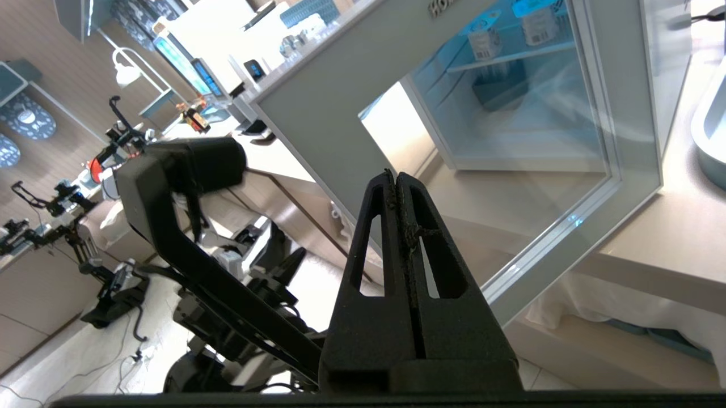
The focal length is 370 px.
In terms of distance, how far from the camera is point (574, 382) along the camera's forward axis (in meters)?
0.994

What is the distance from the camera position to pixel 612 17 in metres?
0.378

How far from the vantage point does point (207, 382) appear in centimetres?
54.7
